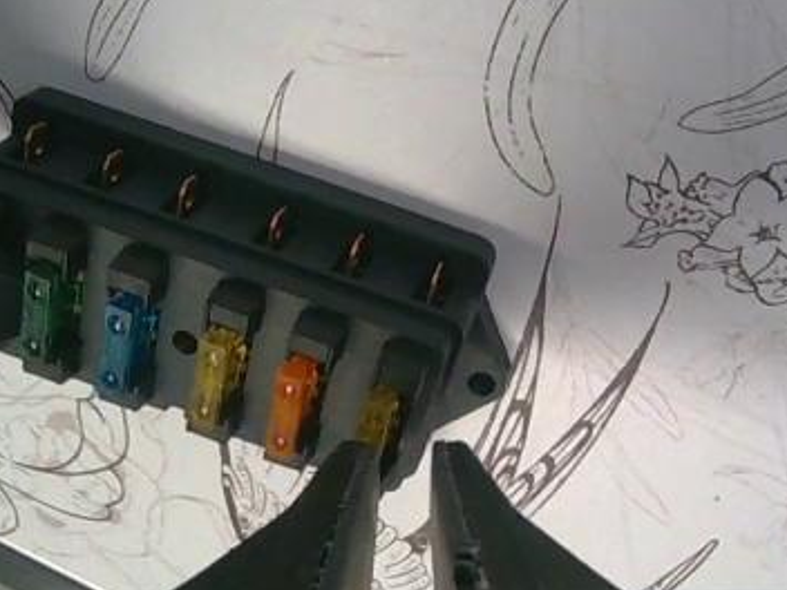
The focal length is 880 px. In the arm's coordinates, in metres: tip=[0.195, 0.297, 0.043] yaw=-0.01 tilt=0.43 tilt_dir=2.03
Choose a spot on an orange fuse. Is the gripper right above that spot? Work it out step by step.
Orange fuse: at (298, 381)
Going straight down, the gripper lands at: (392, 436)
Gap right in the image ~ -0.014 m
Gap up in the image ~ 0.013 m
Image right, in the arm's axes = (cos(yaw), sin(yaw)) = (cos(-0.01), sin(-0.01)) = (1.000, -0.010)
Image up, in the arm's axes = (-sin(yaw), cos(yaw)) = (0.010, 1.000)
Move = gap right * image right + gap up * image up = -0.014 * (1.000, -0.010) + 0.013 * (0.010, 1.000) = (-0.014, 0.013) m
New position = tip + move = (0.195, 0.297) + (-0.014, 0.013) = (0.181, 0.310) m
Length of the move = sqrt((-0.014)**2 + 0.013**2) = 0.019 m
Lined up (within 0.02 m)? 0.019 < 0.02, so yes
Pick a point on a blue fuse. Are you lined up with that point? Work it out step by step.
Blue fuse: at (137, 271)
Going straight down, the gripper lands at: (392, 436)
Gap right in the image ~ -0.042 m
Gap up in the image ~ 0.029 m
Image right, in the arm's axes = (cos(yaw), sin(yaw)) = (cos(-0.01), sin(-0.01)) = (1.000, -0.010)
Image up, in the arm's axes = (-sin(yaw), cos(yaw)) = (0.010, 1.000)
Move = gap right * image right + gap up * image up = -0.042 * (1.000, -0.010) + 0.029 * (0.010, 1.000) = (-0.042, 0.029) m
New position = tip + move = (0.195, 0.297) + (-0.042, 0.029) = (0.153, 0.326) m
Length of the move = sqrt((-0.042)**2 + 0.029**2) = 0.051 m
Lined up (within 0.02 m)? 0.051 >= 0.02, so no
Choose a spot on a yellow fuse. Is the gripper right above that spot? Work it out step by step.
Yellow fuse: at (222, 354)
Going straight down, the gripper lands at: (392, 436)
Gap right in the image ~ -0.027 m
Gap up in the image ~ 0.017 m
Image right, in the arm's axes = (cos(yaw), sin(yaw)) = (cos(-0.01), sin(-0.01)) = (1.000, -0.010)
Image up, in the arm's axes = (-sin(yaw), cos(yaw)) = (0.010, 1.000)
Move = gap right * image right + gap up * image up = -0.027 * (1.000, -0.010) + 0.017 * (0.010, 1.000) = (-0.027, 0.017) m
New position = tip + move = (0.195, 0.297) + (-0.027, 0.017) = (0.168, 0.314) m
Length of the move = sqrt((-0.027)**2 + 0.017**2) = 0.032 m
Lined up (within 0.02 m)? 0.032 >= 0.02, so no
